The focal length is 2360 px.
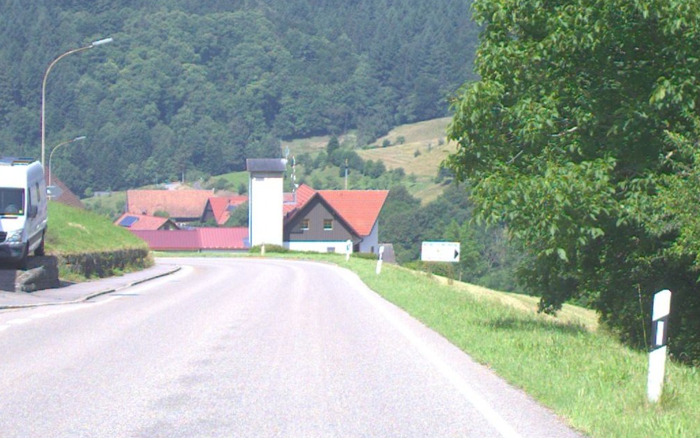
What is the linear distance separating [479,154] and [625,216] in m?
4.94

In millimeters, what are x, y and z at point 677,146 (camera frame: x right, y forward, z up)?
(4707, 33987, 1027)

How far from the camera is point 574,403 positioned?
1996 cm

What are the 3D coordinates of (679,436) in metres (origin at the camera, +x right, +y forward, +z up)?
(2.28, 16.30, -1.49)

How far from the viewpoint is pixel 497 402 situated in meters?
20.8

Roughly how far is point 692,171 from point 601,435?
17397mm

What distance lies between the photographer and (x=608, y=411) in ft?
61.1

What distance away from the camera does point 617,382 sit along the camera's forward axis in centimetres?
2115

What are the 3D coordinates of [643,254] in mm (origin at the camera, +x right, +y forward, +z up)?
(4533, 36489, -555)

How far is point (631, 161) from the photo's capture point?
3294 centimetres

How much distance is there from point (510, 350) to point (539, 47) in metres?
6.56

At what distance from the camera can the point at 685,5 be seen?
3129 centimetres

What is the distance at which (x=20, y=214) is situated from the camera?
60.9m

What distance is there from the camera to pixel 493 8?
33681 mm

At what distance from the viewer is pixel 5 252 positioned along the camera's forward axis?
60.3 metres
